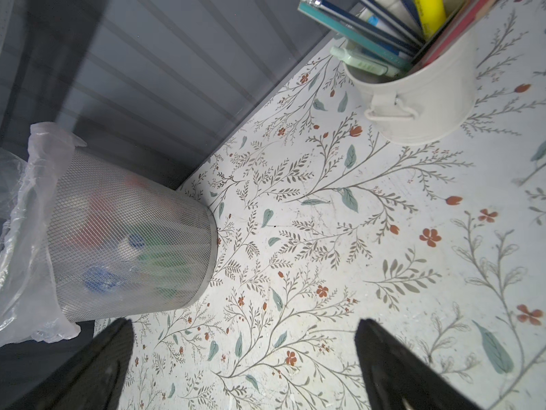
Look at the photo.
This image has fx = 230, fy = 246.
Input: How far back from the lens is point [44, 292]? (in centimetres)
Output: ~22.1 cm
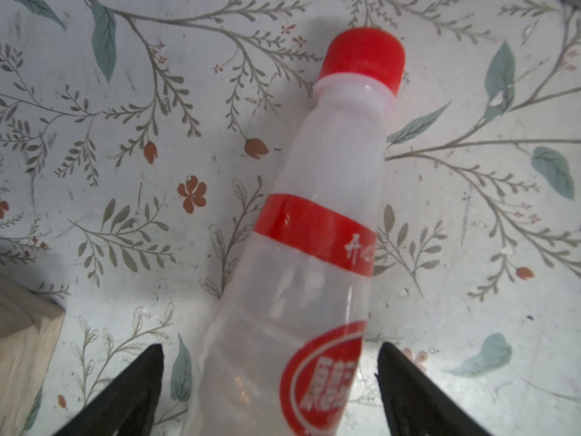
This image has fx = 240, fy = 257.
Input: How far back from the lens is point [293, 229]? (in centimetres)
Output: ~7.7 cm
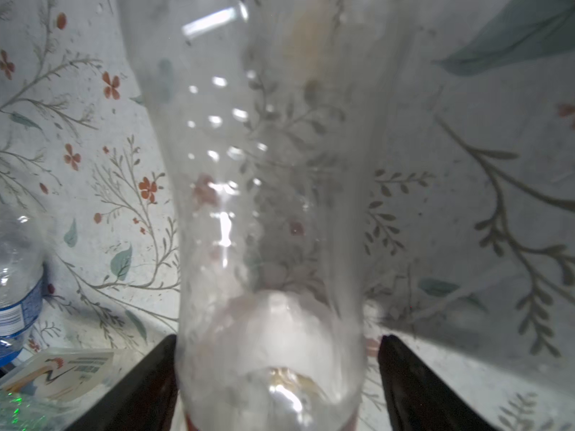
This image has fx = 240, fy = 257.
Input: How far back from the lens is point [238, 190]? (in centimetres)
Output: ~10.8 cm
